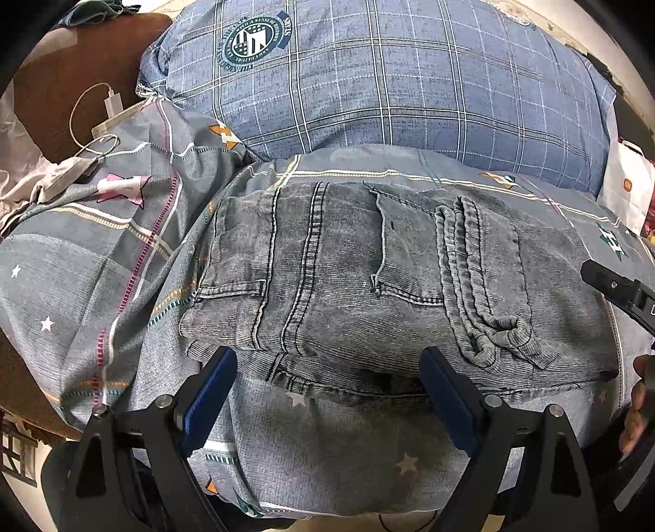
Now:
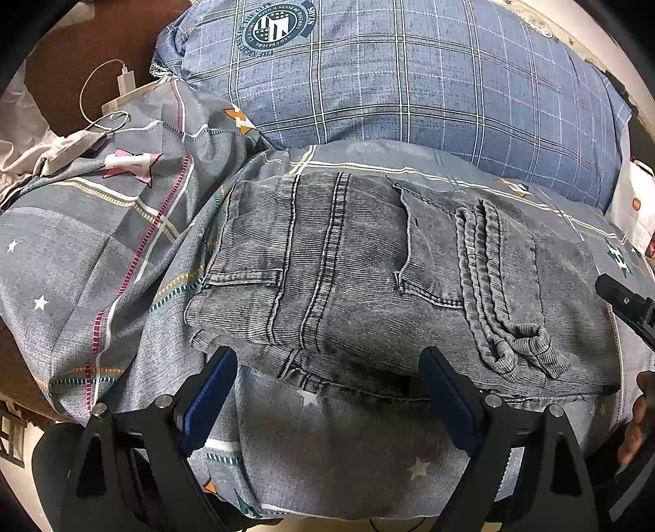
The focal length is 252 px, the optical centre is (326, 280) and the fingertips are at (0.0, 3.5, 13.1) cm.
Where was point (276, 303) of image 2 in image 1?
[260, 311]
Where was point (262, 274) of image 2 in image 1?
[247, 286]
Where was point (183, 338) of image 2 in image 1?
[179, 349]
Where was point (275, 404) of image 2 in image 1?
[266, 406]
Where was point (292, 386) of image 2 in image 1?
[281, 388]
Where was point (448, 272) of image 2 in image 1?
[428, 271]
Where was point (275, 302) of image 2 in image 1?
[259, 311]
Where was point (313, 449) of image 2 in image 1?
[303, 446]
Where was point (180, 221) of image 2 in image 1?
[173, 239]
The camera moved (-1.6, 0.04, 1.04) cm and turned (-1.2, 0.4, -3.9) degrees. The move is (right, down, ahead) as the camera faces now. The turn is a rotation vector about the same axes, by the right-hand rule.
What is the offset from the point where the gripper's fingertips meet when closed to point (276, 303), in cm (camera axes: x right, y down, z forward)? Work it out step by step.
Match in image 1: (260, 311)
Lens distortion: small
Corrected for the turn = (260, 311) rotated by (1.2, -0.4, 3.9) degrees = (256, 301)
Parallax in x = 256 - 276 = -20 px
Pixels from centre = 256 - 326 = -70 px
Depth = (focal length * move right - pixels from centre * move ahead) / parallax = (252 * (-1.6) - (-70) * 1.04) / (-20) = (-403.2 - (-72.8)) / (-20) = -330.4 / (-20) = 16.5 cm
Right of the camera = (x - centre x) * depth / focal length = (276 - 326) * 16.5 / 252 = -3.3 cm
Down from the camera = (y - centre y) * depth / focal length = (303 - 280) * 16.5 / 252 = 1.5 cm
Offset = (right, down, depth) - fingertips = (-3.3, 1.5, 16.5) - (0.0, 3.5, 13.1) = (-3.3, -2.0, 3.4) cm
Would the fingertips close on that exact spot? no
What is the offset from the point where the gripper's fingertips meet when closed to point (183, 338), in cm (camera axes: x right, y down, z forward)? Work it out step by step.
Match in image 1: (179, 349)
Lens distortion: too large to triangulate
Depth by eye ~ 16.5 cm
Right of the camera ~ -10.8 cm
Down from the camera ~ 4.3 cm
Offset = (right, down, depth) - fingertips = (-10.8, 4.3, 16.5) - (0.0, 3.5, 13.1) = (-10.8, 0.8, 3.4) cm
Would the fingertips close on that exact spot? no
